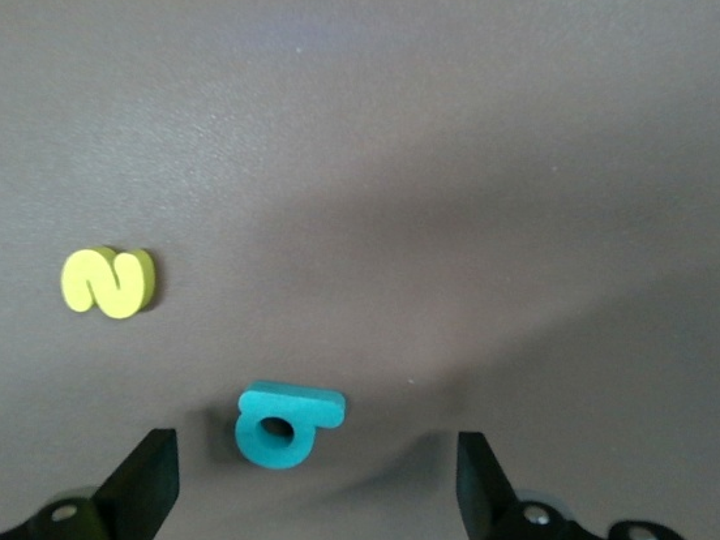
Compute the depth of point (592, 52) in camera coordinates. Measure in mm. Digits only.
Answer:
140
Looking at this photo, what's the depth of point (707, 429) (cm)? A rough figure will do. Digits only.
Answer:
16
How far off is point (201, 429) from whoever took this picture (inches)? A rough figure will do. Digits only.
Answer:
6
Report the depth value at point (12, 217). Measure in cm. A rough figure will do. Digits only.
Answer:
15
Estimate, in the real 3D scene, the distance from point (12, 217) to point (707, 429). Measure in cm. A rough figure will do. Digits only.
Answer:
22
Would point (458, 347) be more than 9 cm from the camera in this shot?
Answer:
yes
